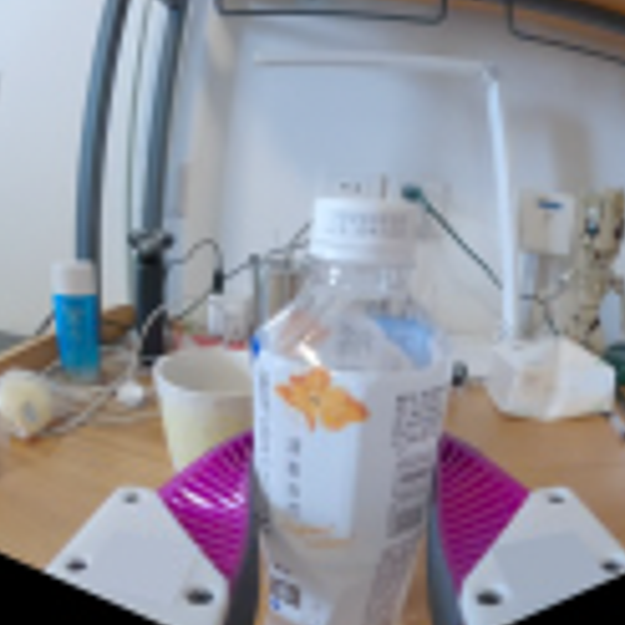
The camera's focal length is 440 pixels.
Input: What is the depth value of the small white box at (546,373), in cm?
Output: Close to 41.3 centimetres.
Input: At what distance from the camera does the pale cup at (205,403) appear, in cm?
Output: About 26.9 centimetres.
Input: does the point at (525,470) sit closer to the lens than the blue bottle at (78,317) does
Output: Yes
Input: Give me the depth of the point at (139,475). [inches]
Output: 11.8 inches from the camera.
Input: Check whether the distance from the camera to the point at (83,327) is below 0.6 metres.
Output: Yes
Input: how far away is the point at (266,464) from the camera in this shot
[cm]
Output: Approximately 11.5 centimetres.
